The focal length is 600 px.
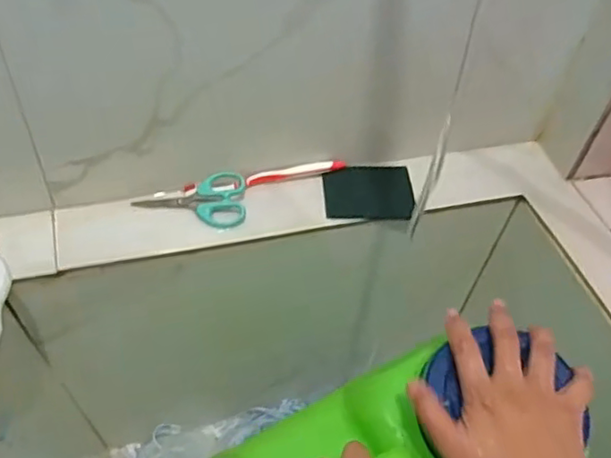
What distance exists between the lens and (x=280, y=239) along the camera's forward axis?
0.67 m

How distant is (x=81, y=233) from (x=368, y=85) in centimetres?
34.4

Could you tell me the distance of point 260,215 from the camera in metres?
0.66

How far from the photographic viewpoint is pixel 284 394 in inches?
36.71

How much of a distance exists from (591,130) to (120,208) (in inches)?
21.24

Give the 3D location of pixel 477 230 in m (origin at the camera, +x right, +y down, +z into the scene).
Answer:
(0.241, 0.002, 0.844)

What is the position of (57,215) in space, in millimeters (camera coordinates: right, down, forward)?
(-264, -15, 642)

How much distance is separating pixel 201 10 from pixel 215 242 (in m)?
0.23

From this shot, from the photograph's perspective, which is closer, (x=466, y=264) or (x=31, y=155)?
(x=31, y=155)

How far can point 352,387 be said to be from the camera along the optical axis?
1.666ft

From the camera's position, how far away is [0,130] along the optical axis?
56.1cm

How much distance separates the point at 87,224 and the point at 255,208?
17.9 centimetres

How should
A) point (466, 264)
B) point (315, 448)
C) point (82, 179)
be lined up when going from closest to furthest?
point (315, 448) < point (82, 179) < point (466, 264)

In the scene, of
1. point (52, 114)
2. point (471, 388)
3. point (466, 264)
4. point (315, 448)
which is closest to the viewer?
point (471, 388)

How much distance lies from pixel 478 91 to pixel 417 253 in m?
0.27

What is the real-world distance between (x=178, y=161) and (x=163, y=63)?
0.14 metres

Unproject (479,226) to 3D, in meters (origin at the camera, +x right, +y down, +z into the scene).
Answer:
(0.243, -0.003, 0.839)

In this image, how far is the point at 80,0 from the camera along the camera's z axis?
0.49 m

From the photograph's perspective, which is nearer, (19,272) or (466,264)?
(19,272)

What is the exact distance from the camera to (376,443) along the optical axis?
463mm

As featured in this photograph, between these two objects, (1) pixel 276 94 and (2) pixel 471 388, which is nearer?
(2) pixel 471 388

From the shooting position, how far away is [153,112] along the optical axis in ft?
1.94

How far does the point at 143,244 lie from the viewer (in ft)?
2.07
